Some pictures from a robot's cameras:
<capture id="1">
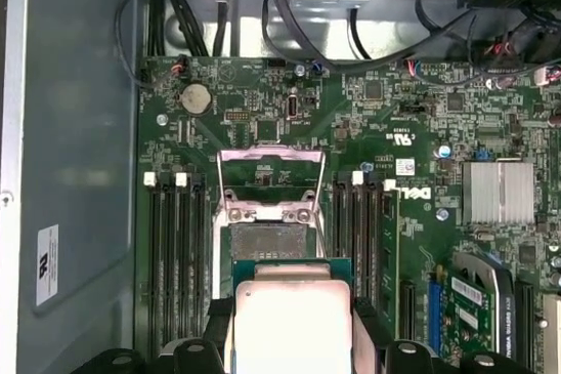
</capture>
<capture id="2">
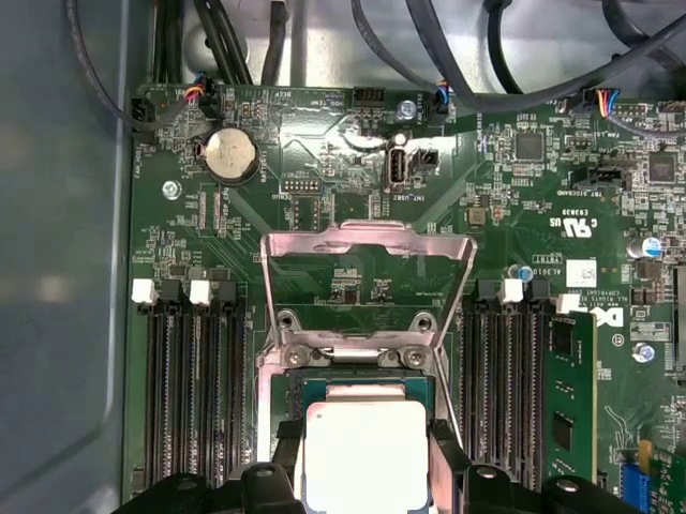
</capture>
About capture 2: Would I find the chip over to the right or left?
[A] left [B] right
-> [B] right
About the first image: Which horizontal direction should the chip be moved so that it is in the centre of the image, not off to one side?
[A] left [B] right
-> [A] left
